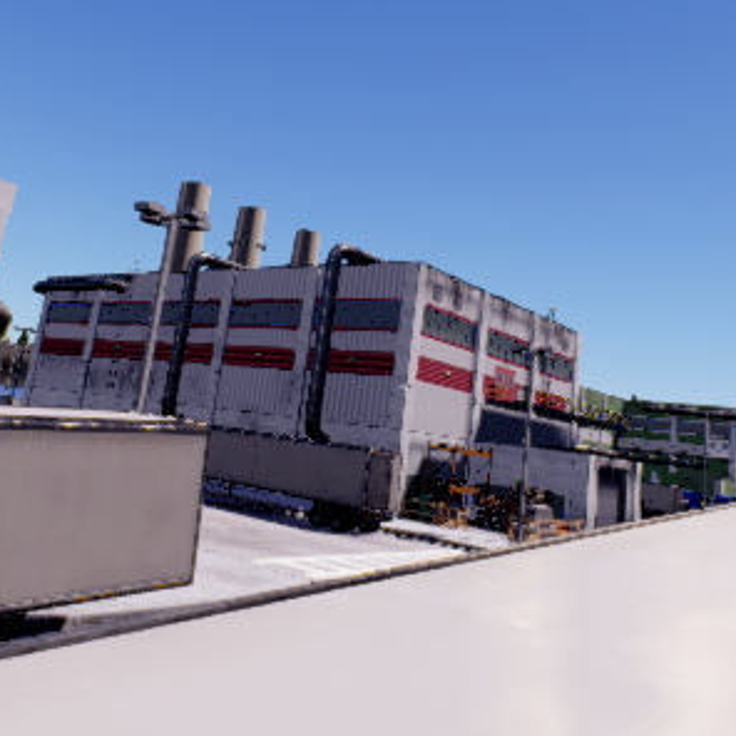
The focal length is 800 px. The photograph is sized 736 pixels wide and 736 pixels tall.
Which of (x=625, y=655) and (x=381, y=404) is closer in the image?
(x=625, y=655)

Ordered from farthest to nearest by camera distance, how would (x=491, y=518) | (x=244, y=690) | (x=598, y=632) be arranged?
(x=491, y=518) > (x=598, y=632) > (x=244, y=690)

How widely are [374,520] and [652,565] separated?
36374 millimetres

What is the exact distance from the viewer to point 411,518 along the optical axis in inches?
1854

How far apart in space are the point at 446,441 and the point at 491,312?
32.9 feet

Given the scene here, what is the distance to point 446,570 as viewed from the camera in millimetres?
3774

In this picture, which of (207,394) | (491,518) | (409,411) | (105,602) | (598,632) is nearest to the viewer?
(598,632)

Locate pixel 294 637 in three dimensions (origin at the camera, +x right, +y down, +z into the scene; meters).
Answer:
(-0.23, 0.80, 2.56)

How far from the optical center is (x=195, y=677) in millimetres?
2149

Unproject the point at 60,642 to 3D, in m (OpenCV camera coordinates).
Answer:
(-0.83, 0.73, 2.27)

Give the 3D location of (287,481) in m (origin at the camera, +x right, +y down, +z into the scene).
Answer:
(-4.13, 5.49, 41.42)

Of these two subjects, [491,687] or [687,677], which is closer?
[491,687]

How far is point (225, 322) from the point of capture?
57213 mm

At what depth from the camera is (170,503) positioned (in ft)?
47.3

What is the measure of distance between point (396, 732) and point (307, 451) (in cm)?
3918

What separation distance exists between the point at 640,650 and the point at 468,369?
50773 millimetres

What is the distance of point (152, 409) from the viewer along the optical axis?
60.8 m

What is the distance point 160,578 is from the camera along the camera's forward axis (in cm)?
1438

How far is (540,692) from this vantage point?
2.30 m

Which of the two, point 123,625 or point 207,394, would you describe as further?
point 207,394

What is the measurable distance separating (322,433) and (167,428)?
35.4 meters

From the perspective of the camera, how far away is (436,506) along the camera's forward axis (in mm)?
45707

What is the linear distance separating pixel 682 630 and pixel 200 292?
58.7 meters
